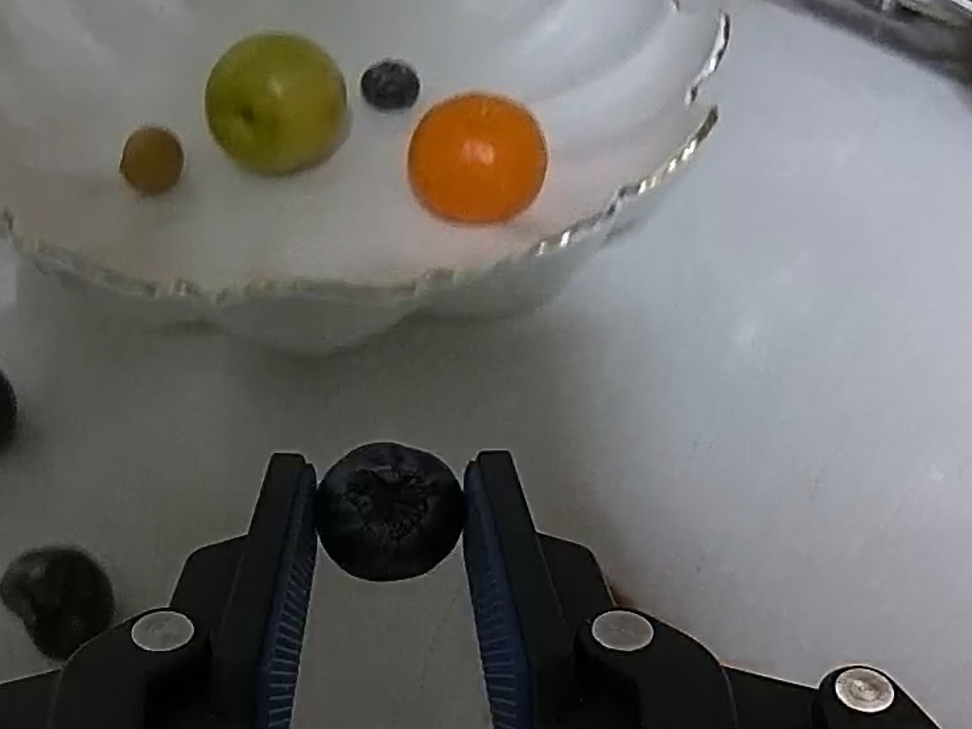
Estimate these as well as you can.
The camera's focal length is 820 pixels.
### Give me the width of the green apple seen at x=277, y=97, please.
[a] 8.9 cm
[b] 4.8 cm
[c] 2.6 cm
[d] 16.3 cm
[b] 4.8 cm

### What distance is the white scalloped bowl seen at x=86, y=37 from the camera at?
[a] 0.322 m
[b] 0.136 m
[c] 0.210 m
[a] 0.322 m

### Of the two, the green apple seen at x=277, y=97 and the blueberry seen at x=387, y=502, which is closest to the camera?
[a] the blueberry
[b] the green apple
[a] the blueberry

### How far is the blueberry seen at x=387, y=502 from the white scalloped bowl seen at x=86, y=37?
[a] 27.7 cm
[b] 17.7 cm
[a] 27.7 cm

